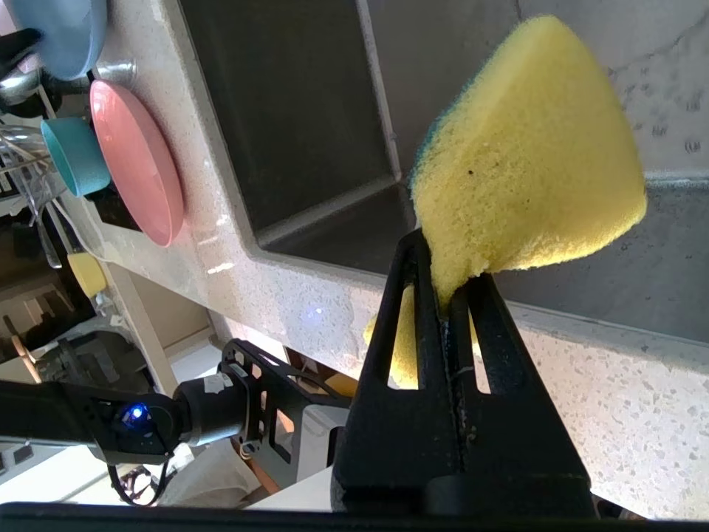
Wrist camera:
* **camera depth of the point at (402, 156):** 59 centimeters
* **the point at (346, 123) observed depth:** 56 centimeters
* **shallower of the point at (303, 498) and the point at (68, 281):** the point at (303, 498)
* **the point at (133, 55) distance from viewpoint:** 52 centimeters
